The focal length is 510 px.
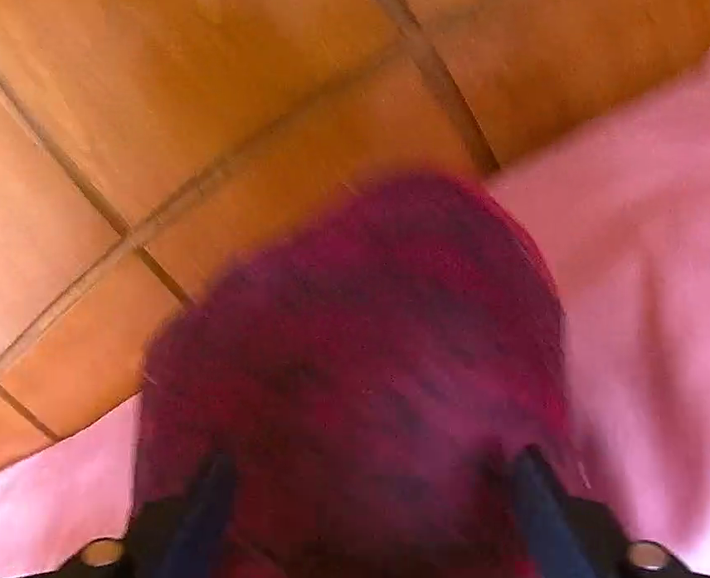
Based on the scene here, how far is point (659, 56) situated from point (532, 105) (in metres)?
0.142

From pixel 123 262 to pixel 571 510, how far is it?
0.482 metres

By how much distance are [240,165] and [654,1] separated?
401mm

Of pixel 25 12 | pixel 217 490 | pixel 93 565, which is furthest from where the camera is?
pixel 25 12

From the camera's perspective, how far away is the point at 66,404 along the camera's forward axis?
0.585 metres

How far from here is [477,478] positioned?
0.376 ft

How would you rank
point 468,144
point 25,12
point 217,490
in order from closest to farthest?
point 217,490
point 25,12
point 468,144

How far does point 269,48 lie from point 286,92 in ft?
0.132

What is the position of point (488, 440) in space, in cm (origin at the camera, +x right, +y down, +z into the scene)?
(3.3, 3.7, 11.9)

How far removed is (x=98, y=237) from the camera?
452 millimetres

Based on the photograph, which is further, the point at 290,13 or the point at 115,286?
the point at 115,286

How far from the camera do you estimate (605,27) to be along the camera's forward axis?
0.363 m

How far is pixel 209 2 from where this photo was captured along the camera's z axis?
33.3cm

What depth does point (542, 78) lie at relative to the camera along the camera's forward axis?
15.52 inches

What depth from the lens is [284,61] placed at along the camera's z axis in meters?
0.374

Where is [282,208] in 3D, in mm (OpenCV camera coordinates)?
(-66, -74, 460)

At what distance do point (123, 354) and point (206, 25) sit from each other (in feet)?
1.230

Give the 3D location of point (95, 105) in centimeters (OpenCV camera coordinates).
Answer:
(-21.7, -15.8, 37.0)

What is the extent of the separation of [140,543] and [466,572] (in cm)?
7.4

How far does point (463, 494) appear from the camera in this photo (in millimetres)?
113

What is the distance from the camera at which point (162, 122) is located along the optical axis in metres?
0.392

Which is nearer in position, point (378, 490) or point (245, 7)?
point (378, 490)

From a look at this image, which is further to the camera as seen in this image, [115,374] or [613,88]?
[115,374]
